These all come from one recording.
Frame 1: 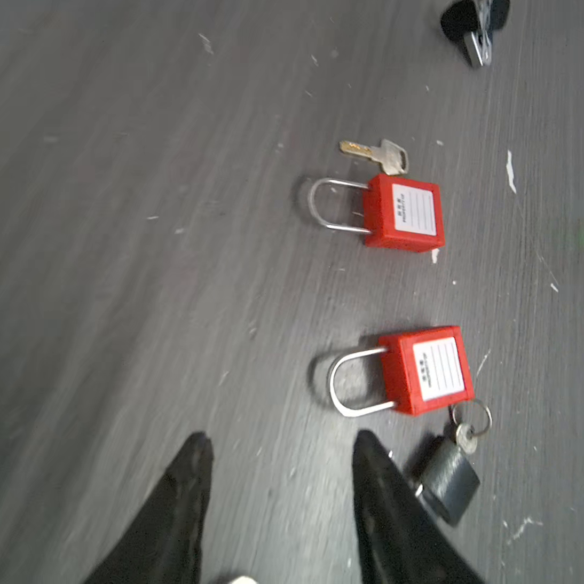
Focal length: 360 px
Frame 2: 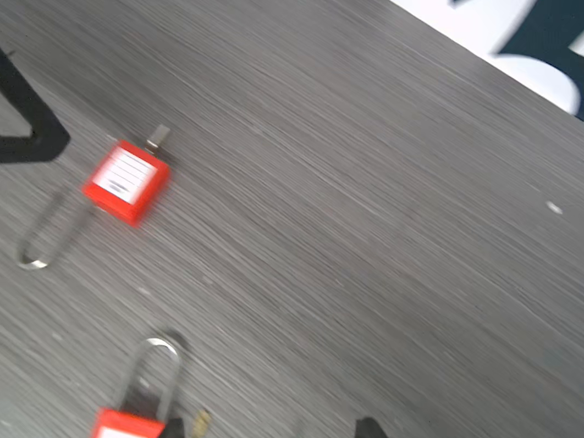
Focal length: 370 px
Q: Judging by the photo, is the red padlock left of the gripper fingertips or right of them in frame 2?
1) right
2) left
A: 2)
